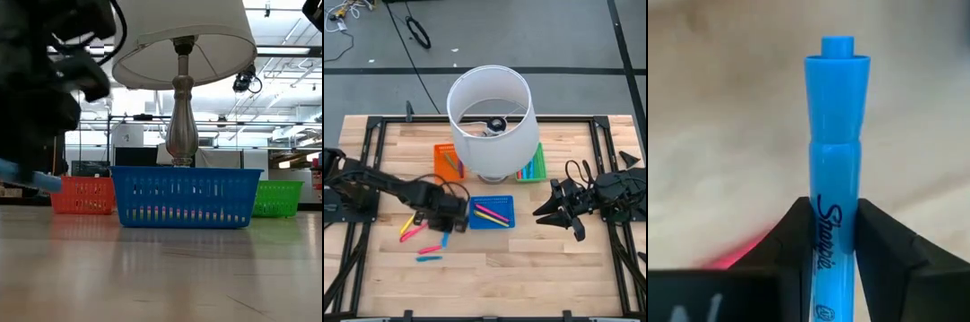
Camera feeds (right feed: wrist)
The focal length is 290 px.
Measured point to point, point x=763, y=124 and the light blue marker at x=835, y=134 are 2 inches apart.
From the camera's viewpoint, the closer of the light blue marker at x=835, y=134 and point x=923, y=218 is the light blue marker at x=835, y=134.
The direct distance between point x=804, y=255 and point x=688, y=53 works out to 3 inches.
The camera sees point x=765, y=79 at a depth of 5 inches.
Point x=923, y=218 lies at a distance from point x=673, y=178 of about 6 inches.
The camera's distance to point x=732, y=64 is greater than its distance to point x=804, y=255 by 2 inches.
